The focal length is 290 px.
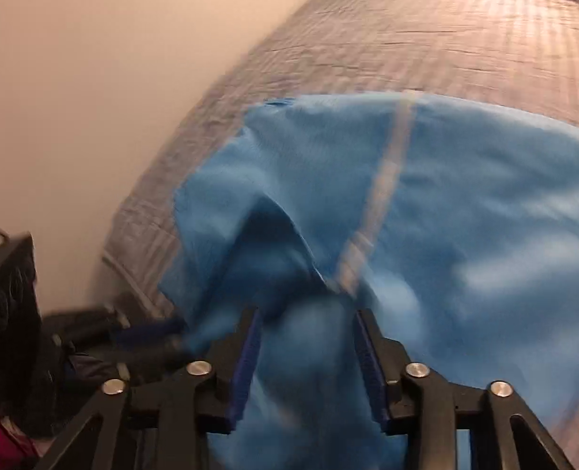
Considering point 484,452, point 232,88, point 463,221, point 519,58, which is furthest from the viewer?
point 232,88

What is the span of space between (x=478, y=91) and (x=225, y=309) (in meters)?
0.306

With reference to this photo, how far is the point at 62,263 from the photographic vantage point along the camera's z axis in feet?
1.348

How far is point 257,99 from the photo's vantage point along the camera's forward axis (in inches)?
15.57

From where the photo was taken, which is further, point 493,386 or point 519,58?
point 519,58

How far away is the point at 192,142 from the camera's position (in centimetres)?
42.3

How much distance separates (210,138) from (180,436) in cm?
40.5

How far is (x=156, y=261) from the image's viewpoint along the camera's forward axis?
32.5 cm

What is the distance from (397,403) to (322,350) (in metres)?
0.094

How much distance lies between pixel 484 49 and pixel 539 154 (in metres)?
0.213

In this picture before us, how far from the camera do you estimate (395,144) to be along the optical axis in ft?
0.660

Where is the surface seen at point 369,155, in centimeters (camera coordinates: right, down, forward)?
(5.9, -6.0, 20.9)

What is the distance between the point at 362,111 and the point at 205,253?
0.172m

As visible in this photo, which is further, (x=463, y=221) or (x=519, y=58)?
(x=519, y=58)

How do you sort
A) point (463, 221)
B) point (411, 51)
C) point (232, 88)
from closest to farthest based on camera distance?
point (463, 221)
point (411, 51)
point (232, 88)

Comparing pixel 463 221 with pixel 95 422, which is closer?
pixel 95 422

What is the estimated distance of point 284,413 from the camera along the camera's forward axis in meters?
0.148

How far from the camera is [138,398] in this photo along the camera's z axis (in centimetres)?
6.6

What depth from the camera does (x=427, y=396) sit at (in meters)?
0.062

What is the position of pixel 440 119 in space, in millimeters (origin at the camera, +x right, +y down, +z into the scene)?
(113, -88, 188)

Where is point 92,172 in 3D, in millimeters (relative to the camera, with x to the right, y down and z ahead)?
(-329, -104, 401)

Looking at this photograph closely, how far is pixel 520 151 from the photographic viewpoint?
5.77 inches

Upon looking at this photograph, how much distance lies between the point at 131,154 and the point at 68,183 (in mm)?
122
